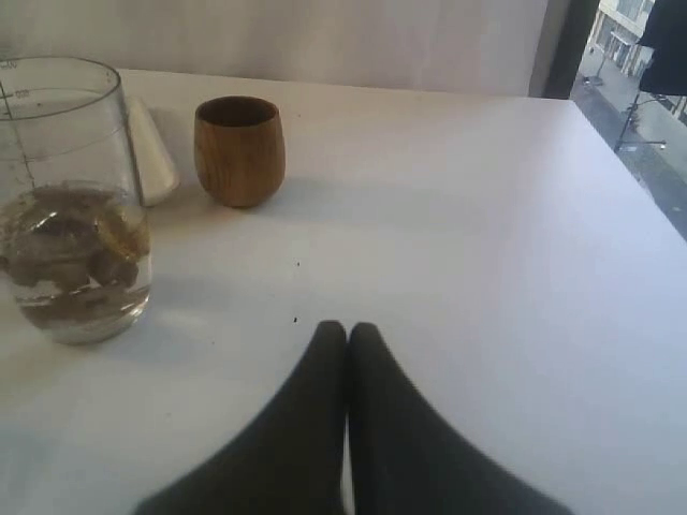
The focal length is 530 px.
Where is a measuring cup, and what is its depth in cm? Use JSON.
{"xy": [75, 247], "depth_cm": 28.5}
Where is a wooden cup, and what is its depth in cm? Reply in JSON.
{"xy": [239, 152], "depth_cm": 42.0}
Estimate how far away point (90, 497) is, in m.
0.25
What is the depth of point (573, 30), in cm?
68.3
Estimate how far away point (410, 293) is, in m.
0.38
